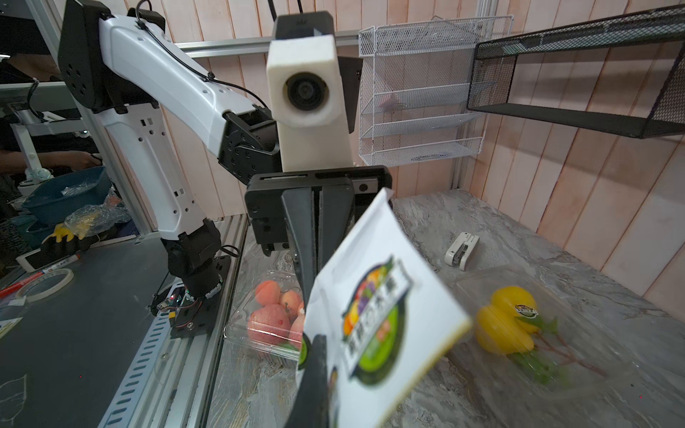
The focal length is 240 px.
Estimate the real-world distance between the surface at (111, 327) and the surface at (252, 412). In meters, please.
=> 0.337
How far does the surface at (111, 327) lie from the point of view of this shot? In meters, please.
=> 0.448
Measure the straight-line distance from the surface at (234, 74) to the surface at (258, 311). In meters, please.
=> 0.558
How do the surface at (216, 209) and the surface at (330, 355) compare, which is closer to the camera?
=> surface at (330, 355)
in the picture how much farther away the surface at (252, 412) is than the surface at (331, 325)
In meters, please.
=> 0.232
